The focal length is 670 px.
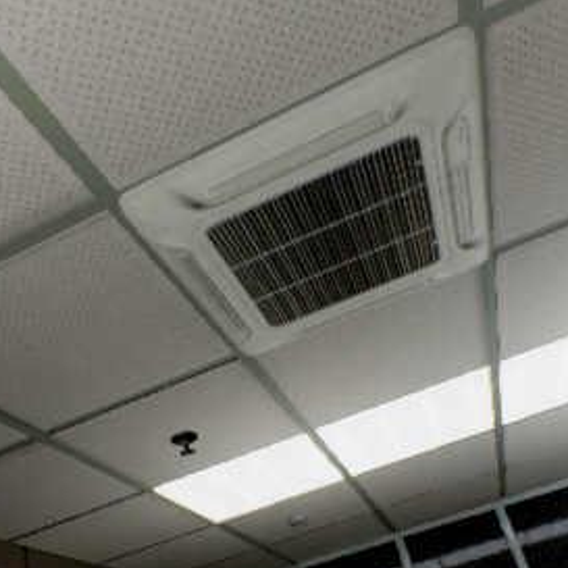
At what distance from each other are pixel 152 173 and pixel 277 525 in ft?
12.0

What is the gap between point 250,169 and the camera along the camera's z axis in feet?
6.21

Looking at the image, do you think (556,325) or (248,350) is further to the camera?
(556,325)

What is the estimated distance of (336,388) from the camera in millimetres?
3179

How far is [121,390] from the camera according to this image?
269 cm

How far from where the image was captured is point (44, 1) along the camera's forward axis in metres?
1.46

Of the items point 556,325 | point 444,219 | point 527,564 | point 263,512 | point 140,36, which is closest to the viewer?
point 140,36

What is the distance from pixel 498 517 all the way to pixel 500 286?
12.3ft

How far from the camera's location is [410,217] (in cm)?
222

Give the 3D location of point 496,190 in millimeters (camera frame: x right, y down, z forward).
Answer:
(677, -269, 2323)

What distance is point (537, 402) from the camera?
402 cm

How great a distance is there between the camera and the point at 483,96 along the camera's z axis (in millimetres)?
2011

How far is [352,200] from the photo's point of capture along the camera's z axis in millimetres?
2084

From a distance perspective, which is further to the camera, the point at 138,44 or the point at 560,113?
the point at 560,113

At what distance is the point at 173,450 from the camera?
3.28m

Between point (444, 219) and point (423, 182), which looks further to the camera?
point (444, 219)

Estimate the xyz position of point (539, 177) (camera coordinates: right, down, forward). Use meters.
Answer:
(0.82, -0.31, 2.33)

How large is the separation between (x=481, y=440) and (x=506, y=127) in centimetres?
275

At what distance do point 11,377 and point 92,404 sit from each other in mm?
404

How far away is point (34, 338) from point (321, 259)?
40.1 inches

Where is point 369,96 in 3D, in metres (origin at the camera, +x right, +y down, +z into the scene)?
(0.21, -0.44, 1.83)

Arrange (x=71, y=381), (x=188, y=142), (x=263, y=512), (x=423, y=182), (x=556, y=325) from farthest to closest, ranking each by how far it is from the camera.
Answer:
(x=263, y=512) > (x=556, y=325) > (x=71, y=381) > (x=423, y=182) > (x=188, y=142)

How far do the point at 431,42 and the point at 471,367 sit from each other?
1.94 meters
